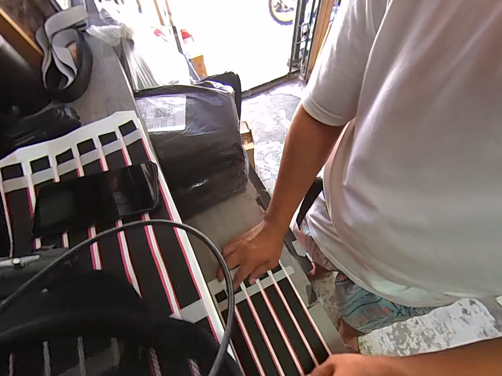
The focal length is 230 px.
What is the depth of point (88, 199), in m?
0.316
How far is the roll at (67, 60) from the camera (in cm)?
45.9
